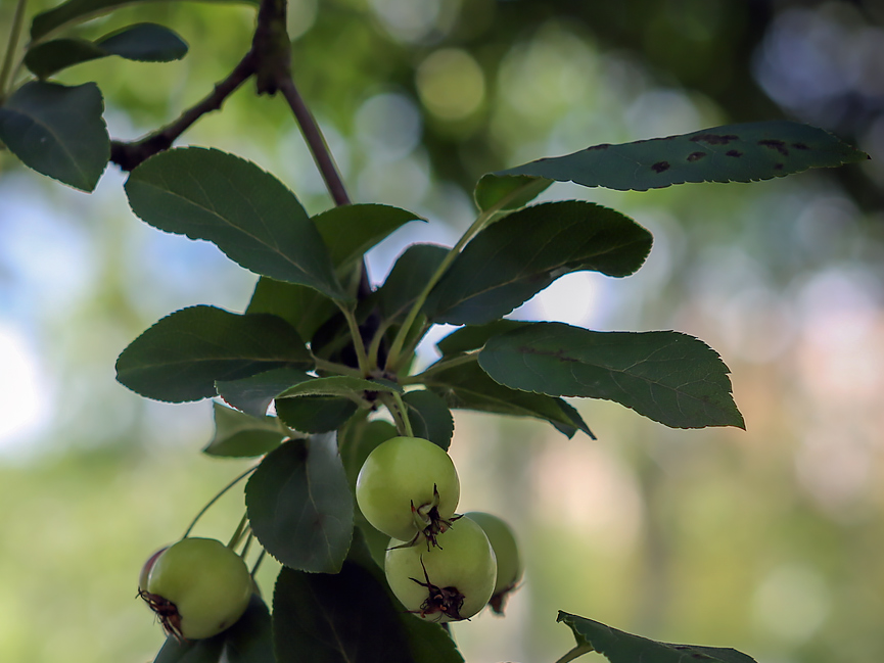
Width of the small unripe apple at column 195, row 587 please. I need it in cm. 2.2 centimeters or so.
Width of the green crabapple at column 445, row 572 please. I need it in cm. 2.0 centimeters or so.
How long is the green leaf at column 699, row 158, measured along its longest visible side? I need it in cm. Probably 6.9 centimeters.
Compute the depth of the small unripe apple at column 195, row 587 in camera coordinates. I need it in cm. 31.4 centimeters.
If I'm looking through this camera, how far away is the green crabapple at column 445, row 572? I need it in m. About 0.302 meters from the camera.
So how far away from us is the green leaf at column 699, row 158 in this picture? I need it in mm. Somewhere near 297 millimeters.
